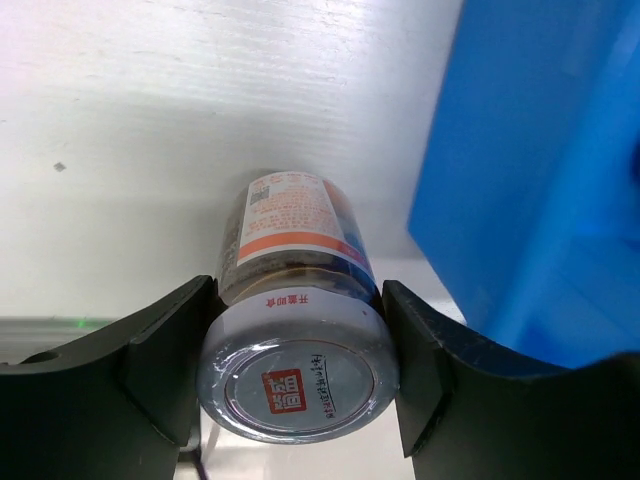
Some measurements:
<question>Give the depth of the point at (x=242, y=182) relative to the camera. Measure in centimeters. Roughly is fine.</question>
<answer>21 centimeters.</answer>
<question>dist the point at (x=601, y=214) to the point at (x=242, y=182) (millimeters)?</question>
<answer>233 millimeters.</answer>
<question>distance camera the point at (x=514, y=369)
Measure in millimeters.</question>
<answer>65 millimeters.</answer>
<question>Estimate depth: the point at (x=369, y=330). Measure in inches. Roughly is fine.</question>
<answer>4 inches.</answer>
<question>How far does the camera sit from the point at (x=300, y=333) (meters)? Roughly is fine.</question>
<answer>0.10 meters.</answer>
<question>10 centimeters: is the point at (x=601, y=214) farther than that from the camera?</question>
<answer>Yes.</answer>
